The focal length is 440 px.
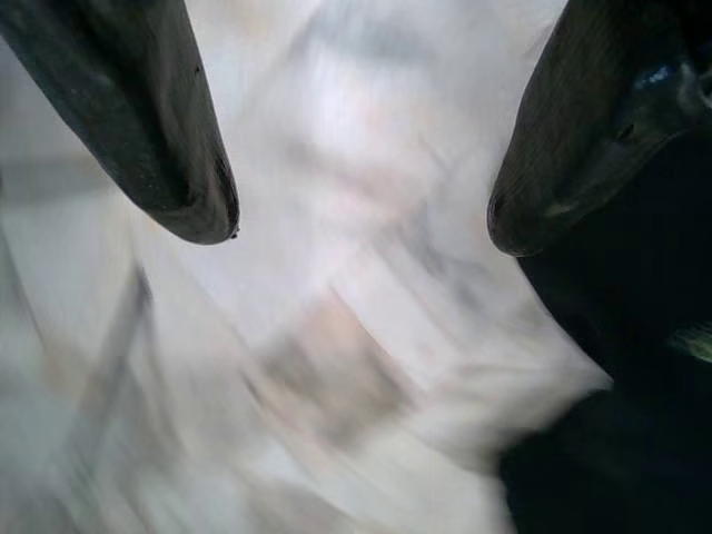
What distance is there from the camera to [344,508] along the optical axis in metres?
1.074

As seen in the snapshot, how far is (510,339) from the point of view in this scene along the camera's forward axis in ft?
2.846

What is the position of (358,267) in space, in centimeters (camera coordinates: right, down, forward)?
(0.2, -1.0, 82.7)

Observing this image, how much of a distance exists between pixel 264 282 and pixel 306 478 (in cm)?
50.8

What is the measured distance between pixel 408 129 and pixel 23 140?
0.724m

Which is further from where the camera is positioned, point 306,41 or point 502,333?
point 502,333

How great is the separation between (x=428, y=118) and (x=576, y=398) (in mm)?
638

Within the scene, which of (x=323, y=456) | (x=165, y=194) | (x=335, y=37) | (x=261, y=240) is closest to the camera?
(x=165, y=194)

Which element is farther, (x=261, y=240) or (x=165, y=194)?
(x=261, y=240)

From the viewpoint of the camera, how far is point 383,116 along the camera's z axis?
2.377ft

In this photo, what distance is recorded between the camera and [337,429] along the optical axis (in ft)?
3.191

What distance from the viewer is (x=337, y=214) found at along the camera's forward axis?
79.1cm

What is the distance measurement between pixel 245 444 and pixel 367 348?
0.388 metres

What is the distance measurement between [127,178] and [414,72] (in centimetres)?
69.7

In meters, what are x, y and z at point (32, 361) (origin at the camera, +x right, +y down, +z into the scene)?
(-0.713, 0.193, 0.963)

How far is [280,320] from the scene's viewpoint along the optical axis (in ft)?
2.885

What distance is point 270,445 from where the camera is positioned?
39.63 inches

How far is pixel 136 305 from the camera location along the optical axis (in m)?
0.895

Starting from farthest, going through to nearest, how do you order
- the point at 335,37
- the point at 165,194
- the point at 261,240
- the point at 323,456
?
the point at 323,456
the point at 261,240
the point at 335,37
the point at 165,194

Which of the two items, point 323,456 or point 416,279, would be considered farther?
point 323,456

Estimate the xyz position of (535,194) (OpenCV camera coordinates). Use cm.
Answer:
(3.2, -1.4, 8.0)

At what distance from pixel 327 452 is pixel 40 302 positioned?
68.8 centimetres

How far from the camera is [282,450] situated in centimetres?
101.0
